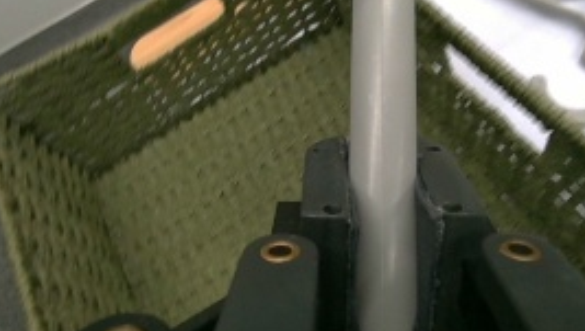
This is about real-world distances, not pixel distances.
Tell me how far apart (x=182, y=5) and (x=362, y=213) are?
11.09 inches

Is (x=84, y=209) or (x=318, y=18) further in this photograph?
(x=318, y=18)

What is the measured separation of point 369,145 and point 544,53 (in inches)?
12.91

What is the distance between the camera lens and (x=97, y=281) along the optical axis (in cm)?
30.2

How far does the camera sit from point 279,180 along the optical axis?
0.355 meters

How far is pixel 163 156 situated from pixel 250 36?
4.76 inches

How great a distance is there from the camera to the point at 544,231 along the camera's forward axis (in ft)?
0.948

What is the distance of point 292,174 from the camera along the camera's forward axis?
13.97 inches

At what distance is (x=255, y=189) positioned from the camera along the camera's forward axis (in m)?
0.357

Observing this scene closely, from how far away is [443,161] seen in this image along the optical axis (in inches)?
3.91

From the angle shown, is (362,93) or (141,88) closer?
(362,93)

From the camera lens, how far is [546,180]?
24.9 centimetres

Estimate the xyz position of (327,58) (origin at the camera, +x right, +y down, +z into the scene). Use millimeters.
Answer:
(30, -90, 397)

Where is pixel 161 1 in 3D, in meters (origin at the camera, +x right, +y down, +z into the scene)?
(-0.087, -0.110, 0.320)

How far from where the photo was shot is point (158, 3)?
0.320 metres

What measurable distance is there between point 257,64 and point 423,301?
1.124 feet

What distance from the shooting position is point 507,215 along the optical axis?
301 millimetres

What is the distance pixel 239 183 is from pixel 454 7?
0.766 feet

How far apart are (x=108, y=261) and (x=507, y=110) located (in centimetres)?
30.3

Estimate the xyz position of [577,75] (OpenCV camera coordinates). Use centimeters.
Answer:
(21.3, -6.7, 33.8)

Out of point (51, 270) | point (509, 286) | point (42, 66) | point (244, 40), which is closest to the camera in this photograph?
point (509, 286)

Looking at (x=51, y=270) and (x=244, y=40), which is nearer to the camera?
(x=51, y=270)

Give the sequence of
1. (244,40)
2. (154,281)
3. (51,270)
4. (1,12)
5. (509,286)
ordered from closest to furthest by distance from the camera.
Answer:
(509,286) < (51,270) < (154,281) < (244,40) < (1,12)
